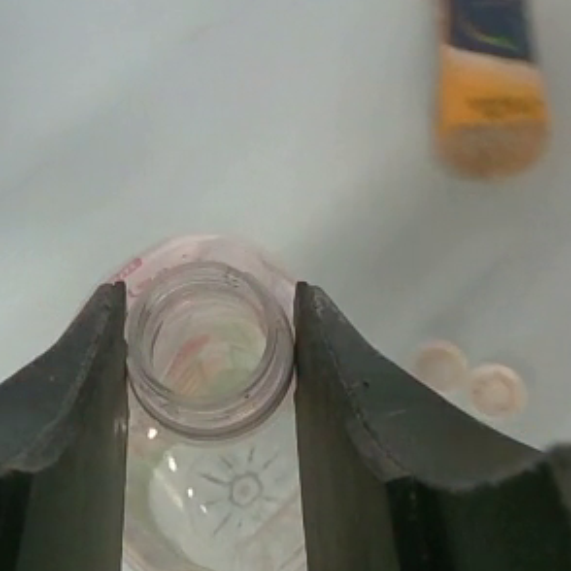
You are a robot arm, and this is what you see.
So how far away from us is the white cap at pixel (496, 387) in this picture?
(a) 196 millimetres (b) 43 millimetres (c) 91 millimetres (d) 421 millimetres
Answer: (d)
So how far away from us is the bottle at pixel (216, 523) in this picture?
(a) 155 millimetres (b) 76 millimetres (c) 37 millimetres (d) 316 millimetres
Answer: (a)
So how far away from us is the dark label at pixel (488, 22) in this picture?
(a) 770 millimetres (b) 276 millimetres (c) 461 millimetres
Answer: (c)
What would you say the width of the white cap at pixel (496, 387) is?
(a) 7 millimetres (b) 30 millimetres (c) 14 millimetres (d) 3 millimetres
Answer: (b)
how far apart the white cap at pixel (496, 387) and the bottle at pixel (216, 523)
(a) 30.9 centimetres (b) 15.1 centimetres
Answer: (a)
